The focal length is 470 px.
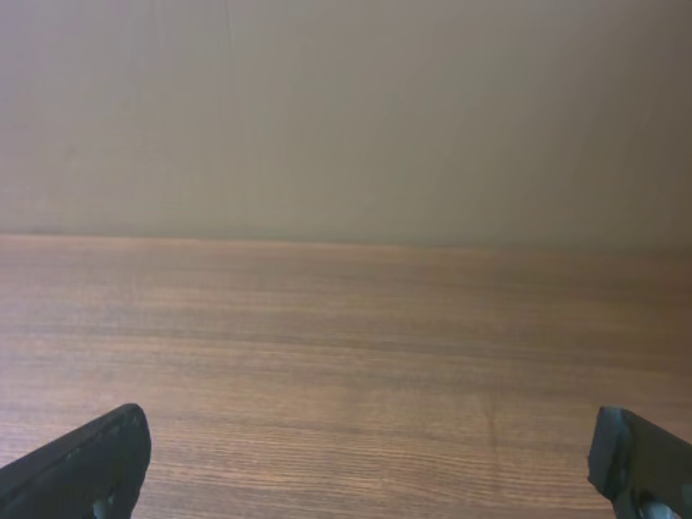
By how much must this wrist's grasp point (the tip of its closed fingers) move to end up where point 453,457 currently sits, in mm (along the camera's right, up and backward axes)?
(67, -100, -218)

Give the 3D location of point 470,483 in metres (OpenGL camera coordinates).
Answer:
(0.080, -0.143, -0.293)

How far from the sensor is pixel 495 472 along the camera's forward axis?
300mm

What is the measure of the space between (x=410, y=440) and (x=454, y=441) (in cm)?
3.2

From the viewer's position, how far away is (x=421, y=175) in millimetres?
604

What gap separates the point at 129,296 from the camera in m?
0.528

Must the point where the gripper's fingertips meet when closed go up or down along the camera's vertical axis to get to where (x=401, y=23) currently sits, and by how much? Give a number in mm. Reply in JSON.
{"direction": "up", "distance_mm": 305}

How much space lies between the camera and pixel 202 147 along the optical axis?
0.624 m

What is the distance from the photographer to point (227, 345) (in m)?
0.440

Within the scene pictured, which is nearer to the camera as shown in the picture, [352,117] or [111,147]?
[352,117]

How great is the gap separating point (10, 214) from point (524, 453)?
743 millimetres

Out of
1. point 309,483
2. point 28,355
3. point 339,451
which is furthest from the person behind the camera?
point 28,355

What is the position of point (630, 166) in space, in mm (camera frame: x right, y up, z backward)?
(360, 117, -563)

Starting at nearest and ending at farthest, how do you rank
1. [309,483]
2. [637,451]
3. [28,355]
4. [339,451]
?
[637,451]
[309,483]
[339,451]
[28,355]

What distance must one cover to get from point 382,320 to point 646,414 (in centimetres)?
23.8

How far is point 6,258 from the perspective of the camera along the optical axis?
629mm

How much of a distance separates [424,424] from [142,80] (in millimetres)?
529

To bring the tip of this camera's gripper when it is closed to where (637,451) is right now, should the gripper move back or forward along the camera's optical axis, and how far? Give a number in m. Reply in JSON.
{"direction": "back", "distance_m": 0.018}

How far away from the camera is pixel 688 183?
0.562 m

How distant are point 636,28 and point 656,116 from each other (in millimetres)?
106

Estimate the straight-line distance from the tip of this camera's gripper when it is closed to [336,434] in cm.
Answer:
25.8

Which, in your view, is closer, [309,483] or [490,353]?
[309,483]

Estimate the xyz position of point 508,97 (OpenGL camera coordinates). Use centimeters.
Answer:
(19.6, 19.5, -54.9)

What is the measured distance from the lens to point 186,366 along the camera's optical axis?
16.27 inches

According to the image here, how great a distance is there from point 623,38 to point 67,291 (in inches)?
27.17

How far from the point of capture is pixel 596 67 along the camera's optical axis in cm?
52.1
